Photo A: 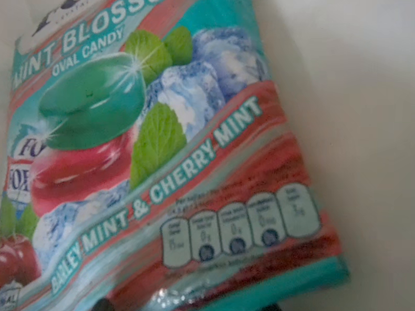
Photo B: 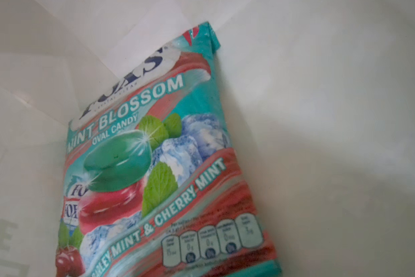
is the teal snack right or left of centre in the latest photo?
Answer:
left
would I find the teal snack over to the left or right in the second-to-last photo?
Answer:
left
